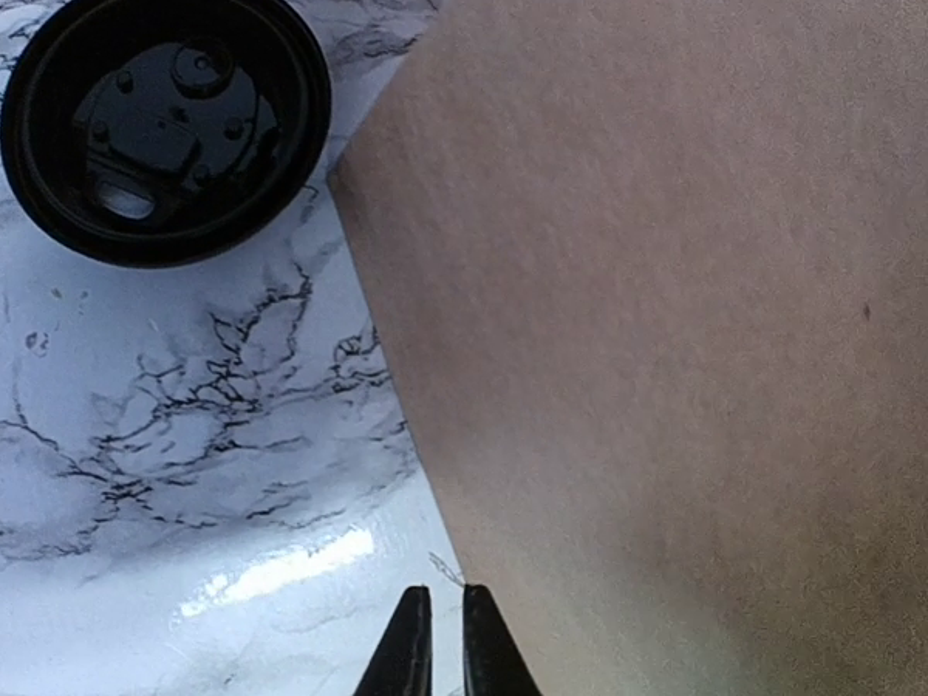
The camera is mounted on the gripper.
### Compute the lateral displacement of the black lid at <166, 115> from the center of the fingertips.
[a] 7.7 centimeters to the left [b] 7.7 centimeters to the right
[a]

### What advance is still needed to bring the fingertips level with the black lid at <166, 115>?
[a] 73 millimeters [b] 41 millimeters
[a]

